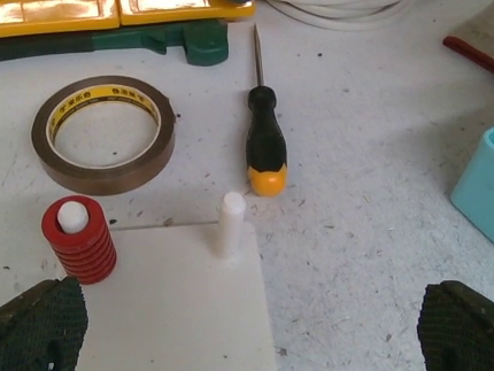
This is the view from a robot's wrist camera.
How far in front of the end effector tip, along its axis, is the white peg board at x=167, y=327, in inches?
Approx. 4.2 in
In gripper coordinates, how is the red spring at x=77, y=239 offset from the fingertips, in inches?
3.5 in to the left, 2.4 in down and 4.1 in forward
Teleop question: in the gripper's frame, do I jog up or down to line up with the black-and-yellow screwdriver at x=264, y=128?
Down
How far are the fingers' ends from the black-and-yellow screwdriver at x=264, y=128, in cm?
Approx. 23.7 cm
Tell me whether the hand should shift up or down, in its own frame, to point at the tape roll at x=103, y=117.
Down
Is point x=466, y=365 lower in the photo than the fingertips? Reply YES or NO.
YES
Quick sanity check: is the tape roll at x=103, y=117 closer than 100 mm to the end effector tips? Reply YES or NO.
NO
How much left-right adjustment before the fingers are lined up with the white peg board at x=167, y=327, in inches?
1.9 in to the left
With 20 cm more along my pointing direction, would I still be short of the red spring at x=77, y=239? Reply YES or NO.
NO
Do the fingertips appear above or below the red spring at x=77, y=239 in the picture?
Below
